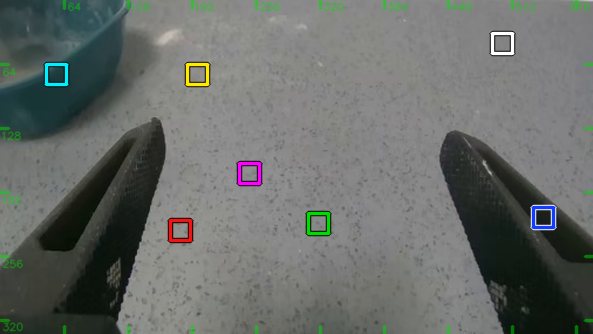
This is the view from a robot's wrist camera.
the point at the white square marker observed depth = 0.51 m
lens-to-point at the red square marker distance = 0.29 m
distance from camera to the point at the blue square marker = 0.09 m
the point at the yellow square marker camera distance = 0.43 m
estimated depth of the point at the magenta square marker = 0.33 m
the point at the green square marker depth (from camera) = 0.30 m
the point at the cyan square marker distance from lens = 0.30 m
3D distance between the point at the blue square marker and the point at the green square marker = 0.22 m
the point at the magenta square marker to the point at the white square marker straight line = 0.40 m
